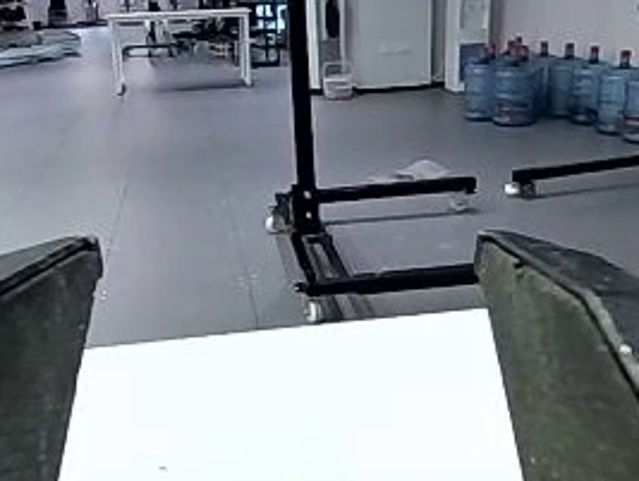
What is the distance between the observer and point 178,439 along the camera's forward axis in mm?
348

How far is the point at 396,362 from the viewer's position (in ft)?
1.36

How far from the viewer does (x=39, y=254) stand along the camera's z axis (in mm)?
87

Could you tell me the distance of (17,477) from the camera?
76 mm

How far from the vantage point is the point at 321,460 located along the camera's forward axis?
1.091 feet

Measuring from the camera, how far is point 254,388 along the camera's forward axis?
38.8 centimetres

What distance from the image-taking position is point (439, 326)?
17.71 inches
